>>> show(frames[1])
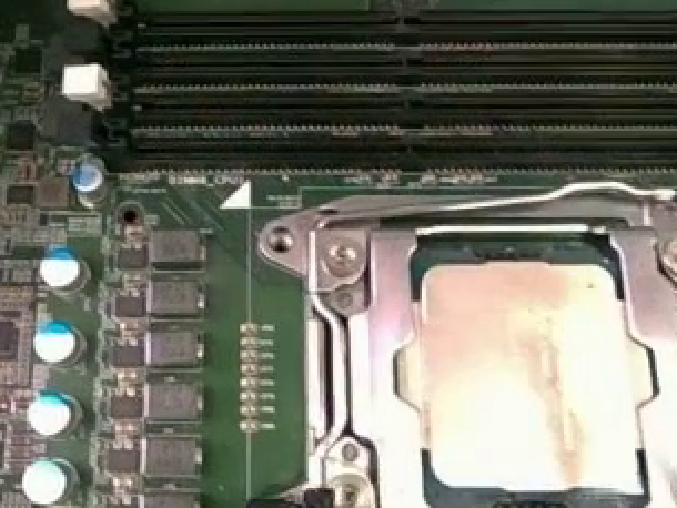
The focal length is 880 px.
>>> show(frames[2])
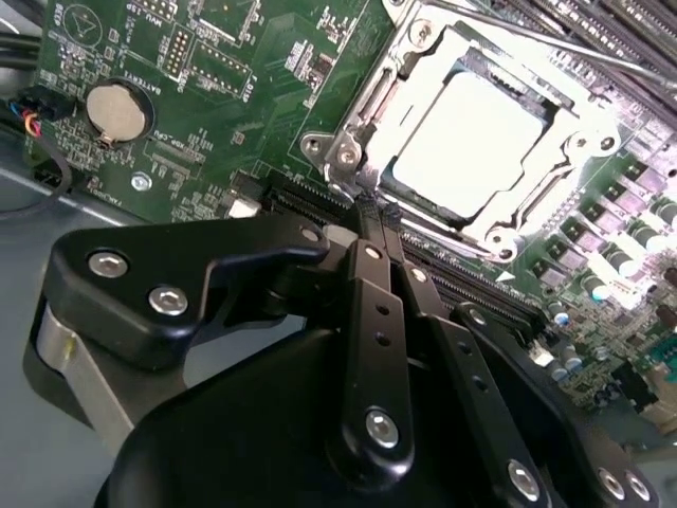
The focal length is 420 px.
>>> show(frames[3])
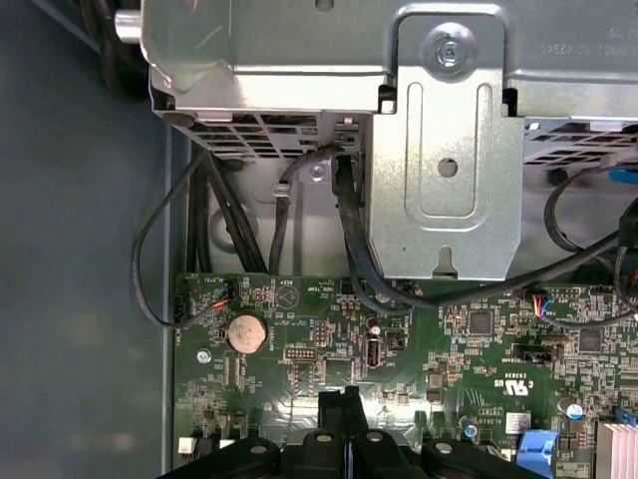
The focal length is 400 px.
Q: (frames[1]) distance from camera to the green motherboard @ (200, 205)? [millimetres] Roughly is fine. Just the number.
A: 186
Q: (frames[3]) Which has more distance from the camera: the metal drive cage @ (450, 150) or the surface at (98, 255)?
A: surface at (98, 255)
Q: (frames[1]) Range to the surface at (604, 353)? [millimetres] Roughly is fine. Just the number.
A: 178
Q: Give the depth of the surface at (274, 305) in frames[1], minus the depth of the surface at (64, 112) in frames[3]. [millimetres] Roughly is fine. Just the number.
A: 57
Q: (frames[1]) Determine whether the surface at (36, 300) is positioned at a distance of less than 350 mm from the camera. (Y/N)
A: Y.
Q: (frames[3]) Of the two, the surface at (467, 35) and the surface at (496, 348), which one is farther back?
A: surface at (496, 348)
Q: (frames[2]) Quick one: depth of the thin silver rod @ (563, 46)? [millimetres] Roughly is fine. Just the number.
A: 136
